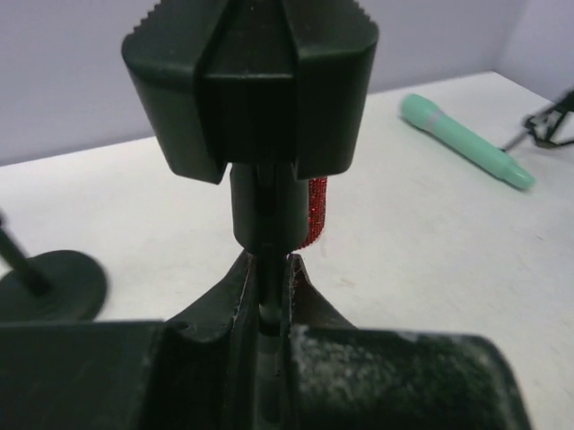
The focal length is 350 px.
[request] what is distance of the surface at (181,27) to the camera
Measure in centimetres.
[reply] 6.5 cm
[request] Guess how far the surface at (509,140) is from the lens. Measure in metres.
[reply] 0.574 m
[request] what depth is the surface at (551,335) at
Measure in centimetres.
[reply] 33.6 cm
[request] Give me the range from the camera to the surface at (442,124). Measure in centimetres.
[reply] 54.4 cm
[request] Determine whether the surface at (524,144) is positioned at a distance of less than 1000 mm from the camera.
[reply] yes
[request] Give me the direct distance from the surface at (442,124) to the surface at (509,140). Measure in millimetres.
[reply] 130 mm
